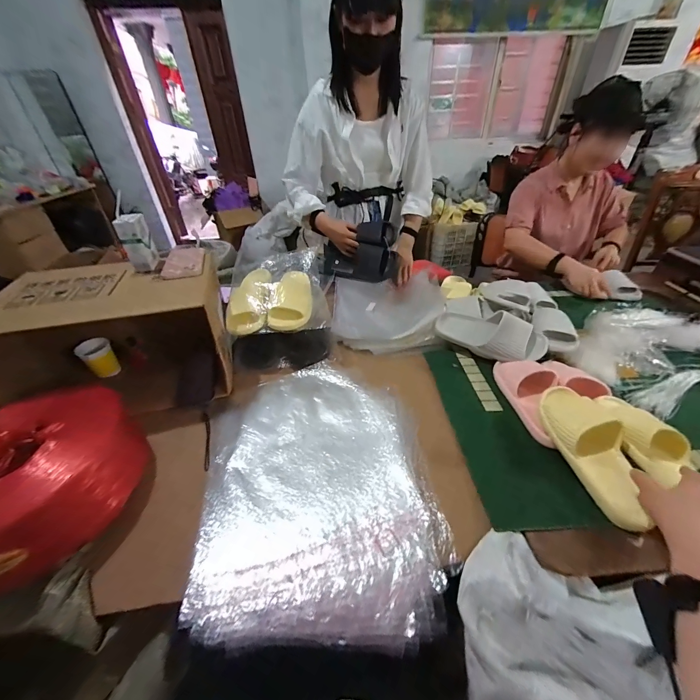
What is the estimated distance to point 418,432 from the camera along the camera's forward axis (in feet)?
2.00

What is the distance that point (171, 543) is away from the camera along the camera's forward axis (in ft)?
1.62

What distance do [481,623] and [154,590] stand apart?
0.46 m

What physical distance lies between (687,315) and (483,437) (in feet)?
3.17

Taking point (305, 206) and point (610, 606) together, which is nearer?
point (610, 606)

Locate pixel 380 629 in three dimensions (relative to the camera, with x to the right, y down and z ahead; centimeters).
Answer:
(4.0, 36.1, 39.0)

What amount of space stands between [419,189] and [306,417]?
0.92 meters

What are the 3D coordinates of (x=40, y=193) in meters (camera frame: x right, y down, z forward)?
(-1.942, -0.981, 1.929)

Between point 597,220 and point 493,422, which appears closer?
point 493,422

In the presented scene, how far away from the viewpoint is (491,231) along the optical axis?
1703 mm

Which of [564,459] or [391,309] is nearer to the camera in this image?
[564,459]

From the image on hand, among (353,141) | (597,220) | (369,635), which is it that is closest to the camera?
(369,635)

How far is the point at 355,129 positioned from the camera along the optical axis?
3.267 ft

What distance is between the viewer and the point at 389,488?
51.8 centimetres

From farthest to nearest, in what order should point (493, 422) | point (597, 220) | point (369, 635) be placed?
point (597, 220), point (493, 422), point (369, 635)

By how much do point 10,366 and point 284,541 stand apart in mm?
690

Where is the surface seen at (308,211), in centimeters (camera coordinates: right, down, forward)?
(-14.1, -48.0, 105.5)

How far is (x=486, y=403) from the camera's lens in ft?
2.23

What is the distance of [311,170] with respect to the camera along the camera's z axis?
1.05 m

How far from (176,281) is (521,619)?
842 millimetres

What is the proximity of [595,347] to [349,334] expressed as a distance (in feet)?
2.10

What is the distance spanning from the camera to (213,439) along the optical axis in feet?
2.05

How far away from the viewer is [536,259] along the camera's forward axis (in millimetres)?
1237
